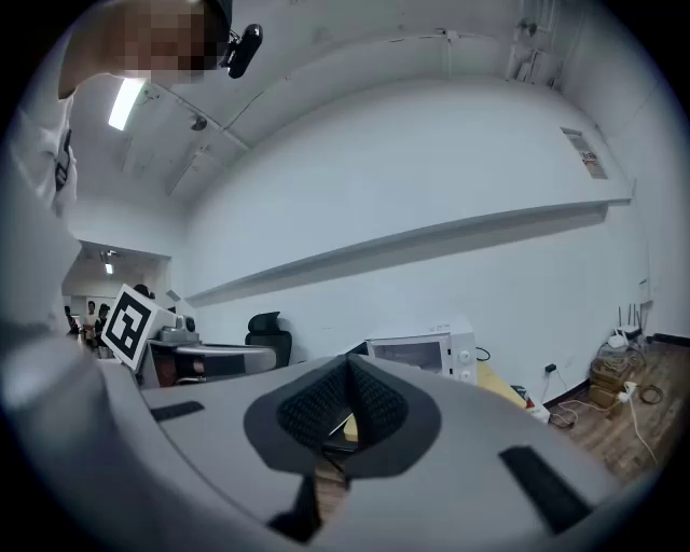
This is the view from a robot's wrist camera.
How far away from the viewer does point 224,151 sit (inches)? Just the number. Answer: 58.8
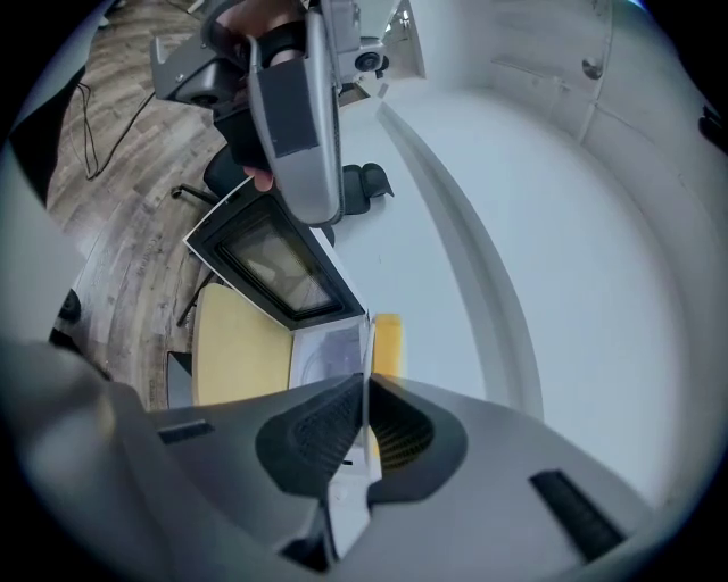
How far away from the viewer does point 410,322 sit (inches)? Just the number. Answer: 30.4
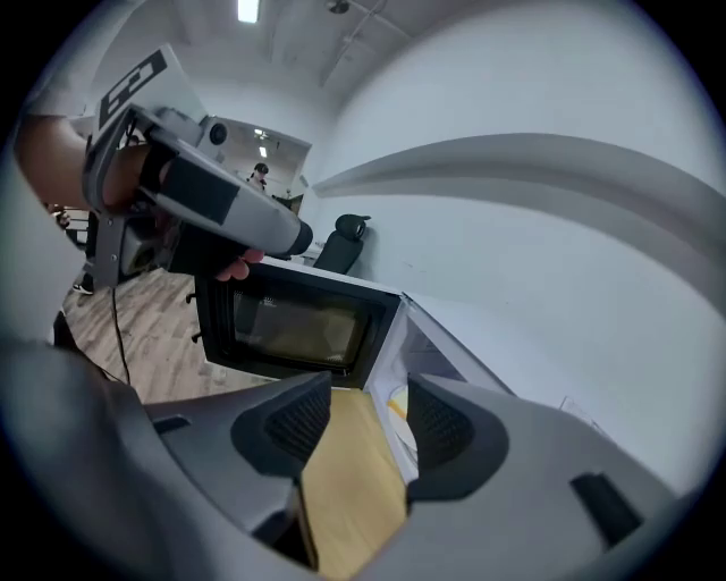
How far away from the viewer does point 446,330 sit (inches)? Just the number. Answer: 7.9
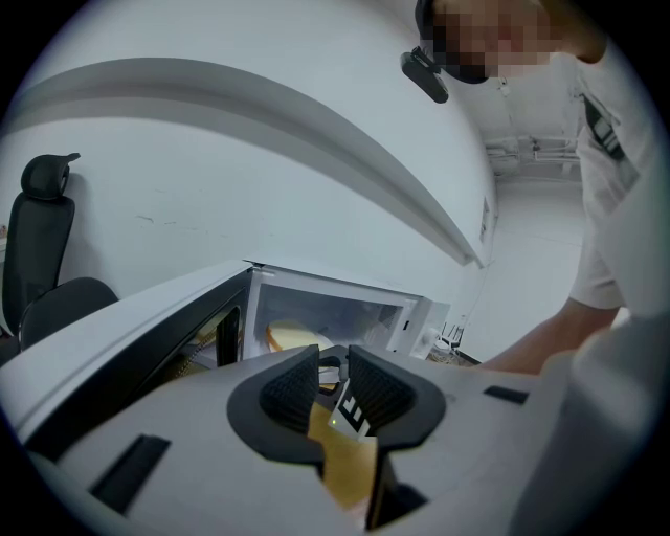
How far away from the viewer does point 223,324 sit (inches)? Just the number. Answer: 6.2
